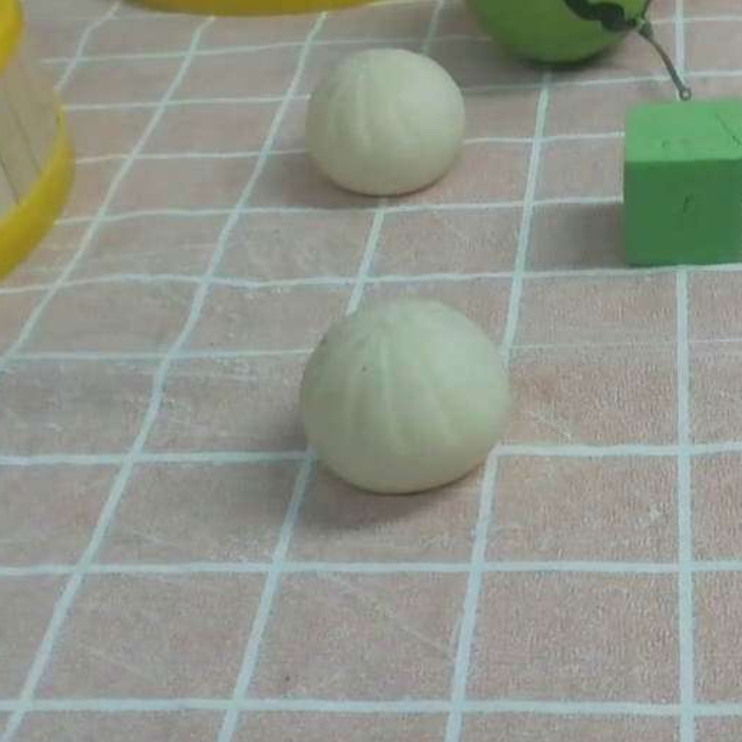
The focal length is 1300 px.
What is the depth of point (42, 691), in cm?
30.3
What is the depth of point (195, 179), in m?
0.468
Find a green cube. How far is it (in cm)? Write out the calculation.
Position in the image: (685, 136)
Opposite edges: (686, 100), (686, 264)
Apparent size = 264 - 100 = 164 px
True size ≈ 4.9 cm
Depth = focal length · true size / apparent size = 1300 · 4.9 / 164 = 38.8 cm
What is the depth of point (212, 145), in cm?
48.7
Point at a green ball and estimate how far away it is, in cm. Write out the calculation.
Position in the image: (532, 12)
Opposite edges: (467, 8), (646, 8)
Apparent size = 646 - 467 = 179 px
True size ≈ 6.6 cm
Depth = focal length · true size / apparent size = 1300 · 6.6 / 179 = 47.9 cm
